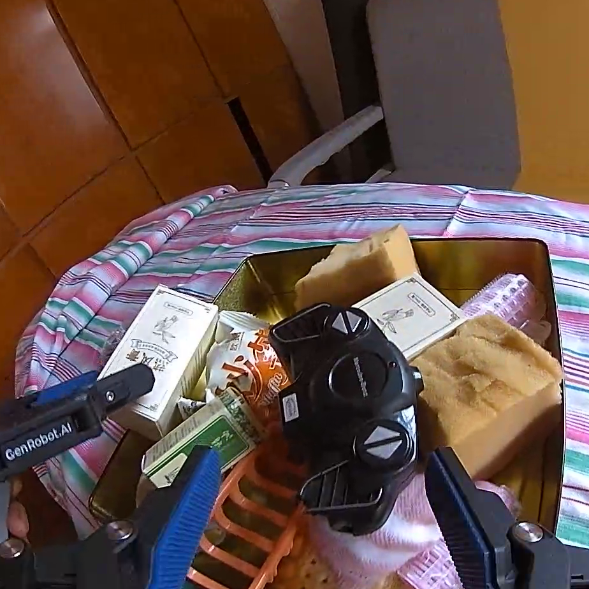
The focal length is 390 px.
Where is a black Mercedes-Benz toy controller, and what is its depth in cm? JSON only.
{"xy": [347, 408], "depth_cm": 14.7}
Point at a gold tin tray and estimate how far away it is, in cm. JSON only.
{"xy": [465, 264], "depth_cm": 28.4}
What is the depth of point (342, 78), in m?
0.96
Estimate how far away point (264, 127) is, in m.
1.21
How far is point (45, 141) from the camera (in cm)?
69.6
